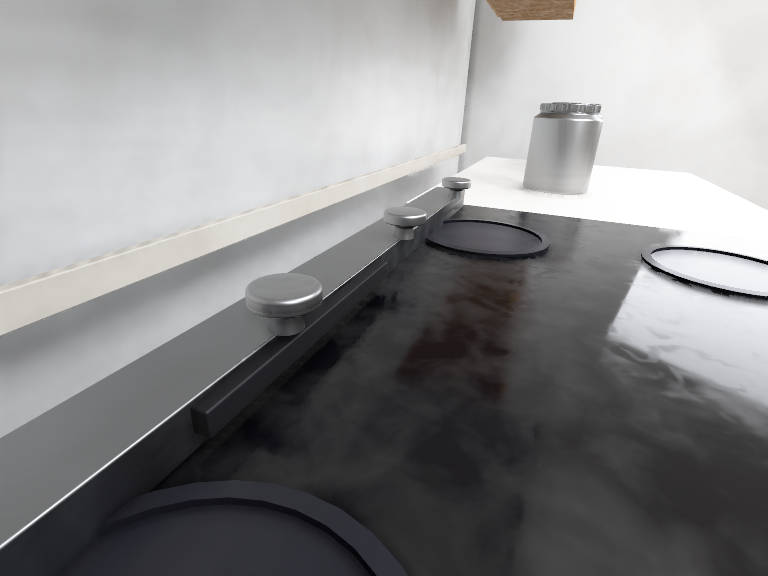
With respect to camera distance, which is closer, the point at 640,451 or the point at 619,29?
the point at 640,451

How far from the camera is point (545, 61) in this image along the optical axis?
2.28m

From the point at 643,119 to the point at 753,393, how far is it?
7.696 ft

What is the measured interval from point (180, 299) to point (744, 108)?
260.2 centimetres

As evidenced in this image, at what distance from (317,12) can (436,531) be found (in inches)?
41.58

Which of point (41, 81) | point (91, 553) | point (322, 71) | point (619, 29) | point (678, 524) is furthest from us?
point (619, 29)

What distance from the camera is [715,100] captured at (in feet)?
6.85

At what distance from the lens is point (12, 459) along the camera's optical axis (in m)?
0.20

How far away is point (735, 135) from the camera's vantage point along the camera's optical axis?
210.7 cm

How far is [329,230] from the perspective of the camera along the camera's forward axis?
120.0 cm

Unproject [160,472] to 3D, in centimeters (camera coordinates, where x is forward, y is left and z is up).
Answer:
(23.6, 12.2, -10.1)

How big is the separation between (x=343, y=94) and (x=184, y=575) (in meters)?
1.14

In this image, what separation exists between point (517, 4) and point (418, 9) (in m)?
0.41

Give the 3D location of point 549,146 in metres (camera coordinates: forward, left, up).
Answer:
(1.161, -0.444, 0.380)

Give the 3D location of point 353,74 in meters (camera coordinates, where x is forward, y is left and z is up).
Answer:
(1.168, 0.082, 0.576)

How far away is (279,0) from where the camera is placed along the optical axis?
0.83 metres

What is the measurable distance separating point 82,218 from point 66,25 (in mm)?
221

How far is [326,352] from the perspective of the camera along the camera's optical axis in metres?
0.37

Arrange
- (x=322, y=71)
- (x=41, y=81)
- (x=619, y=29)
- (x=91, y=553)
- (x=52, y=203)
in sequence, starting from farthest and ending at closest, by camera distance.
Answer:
(x=619, y=29)
(x=322, y=71)
(x=52, y=203)
(x=41, y=81)
(x=91, y=553)

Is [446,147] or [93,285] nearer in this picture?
[93,285]

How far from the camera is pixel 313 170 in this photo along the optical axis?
41.84 inches

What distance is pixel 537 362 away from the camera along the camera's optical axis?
0.37 metres

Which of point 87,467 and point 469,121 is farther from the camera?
point 469,121
